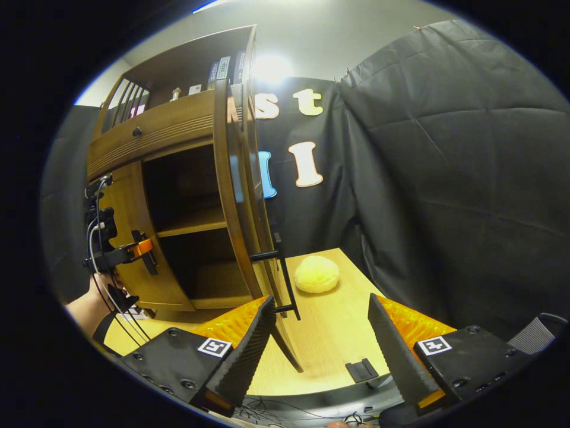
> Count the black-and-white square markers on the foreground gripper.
Two
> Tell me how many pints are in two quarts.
Four pints
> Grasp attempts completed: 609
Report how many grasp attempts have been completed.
609 grasp attempts
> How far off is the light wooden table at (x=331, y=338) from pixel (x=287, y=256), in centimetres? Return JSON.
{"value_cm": 77.3}
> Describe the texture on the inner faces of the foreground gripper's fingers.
The inner faces are black with fine ridges.
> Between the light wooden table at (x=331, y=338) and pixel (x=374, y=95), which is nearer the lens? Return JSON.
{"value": "light wooden table at (x=331, y=338)"}
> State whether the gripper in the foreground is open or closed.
Open
